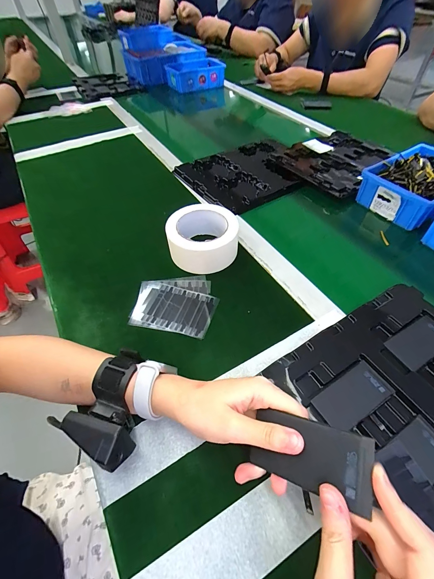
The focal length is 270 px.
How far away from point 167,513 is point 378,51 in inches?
55.02

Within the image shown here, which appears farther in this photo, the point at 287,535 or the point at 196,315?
the point at 196,315

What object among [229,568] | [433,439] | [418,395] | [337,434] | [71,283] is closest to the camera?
[337,434]

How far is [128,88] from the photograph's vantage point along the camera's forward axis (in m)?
1.02

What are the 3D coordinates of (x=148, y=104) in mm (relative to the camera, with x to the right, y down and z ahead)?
(-257, -695, 1014)

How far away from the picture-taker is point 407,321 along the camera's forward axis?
13.74 inches

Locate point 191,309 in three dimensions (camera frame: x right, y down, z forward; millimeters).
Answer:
(-36, 29, 379)

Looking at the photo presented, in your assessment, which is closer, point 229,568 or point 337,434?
point 337,434

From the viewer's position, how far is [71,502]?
0.37m

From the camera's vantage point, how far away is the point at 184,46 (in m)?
1.10

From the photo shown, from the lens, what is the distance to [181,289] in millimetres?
406

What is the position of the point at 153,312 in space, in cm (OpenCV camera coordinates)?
(-8.9, 3.2, 37.7)

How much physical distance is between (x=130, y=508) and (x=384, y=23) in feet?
4.99

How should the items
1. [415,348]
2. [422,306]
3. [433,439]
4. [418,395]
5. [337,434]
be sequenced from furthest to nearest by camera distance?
[422,306] > [415,348] > [418,395] > [433,439] > [337,434]

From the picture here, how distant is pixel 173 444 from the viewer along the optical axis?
27.3 centimetres

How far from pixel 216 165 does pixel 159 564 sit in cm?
69.2

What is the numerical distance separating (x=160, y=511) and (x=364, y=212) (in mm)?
587

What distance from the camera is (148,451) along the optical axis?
27.0 cm

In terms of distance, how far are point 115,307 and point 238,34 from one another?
173.2cm

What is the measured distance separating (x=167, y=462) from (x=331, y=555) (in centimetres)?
16.2

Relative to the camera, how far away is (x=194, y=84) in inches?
41.80

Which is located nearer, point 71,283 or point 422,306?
point 422,306

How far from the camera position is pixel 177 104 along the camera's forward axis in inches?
38.14
